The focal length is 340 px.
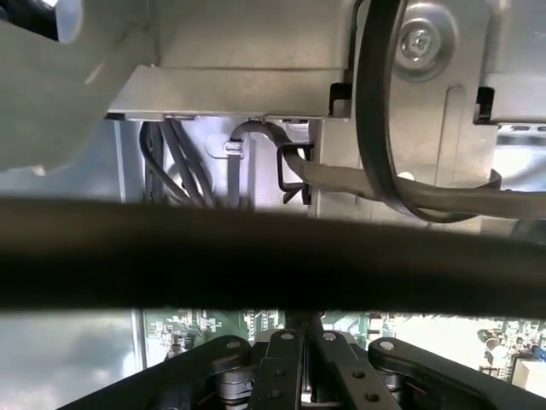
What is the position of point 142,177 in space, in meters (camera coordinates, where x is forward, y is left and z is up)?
(0.194, 0.076, 0.018)

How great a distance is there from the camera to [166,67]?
0.296 ft

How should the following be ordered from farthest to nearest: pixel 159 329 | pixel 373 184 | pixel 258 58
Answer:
1. pixel 159 329
2. pixel 258 58
3. pixel 373 184

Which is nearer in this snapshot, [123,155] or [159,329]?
[123,155]

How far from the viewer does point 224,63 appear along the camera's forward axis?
9.0cm

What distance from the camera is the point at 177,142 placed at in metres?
0.191

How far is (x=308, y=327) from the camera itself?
0.409ft

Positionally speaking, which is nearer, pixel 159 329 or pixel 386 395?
pixel 386 395

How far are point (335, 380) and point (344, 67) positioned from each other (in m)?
0.084

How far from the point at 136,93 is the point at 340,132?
2.27 inches

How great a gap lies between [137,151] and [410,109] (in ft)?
0.490

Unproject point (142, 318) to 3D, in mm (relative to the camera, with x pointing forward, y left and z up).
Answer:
(201, 79, -66)

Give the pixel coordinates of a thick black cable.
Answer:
(273,256)

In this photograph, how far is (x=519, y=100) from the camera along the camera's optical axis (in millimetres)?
91

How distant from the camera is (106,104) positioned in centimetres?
6.5

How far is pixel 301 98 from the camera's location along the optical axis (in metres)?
0.092

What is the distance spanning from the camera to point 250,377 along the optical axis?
10.4 centimetres
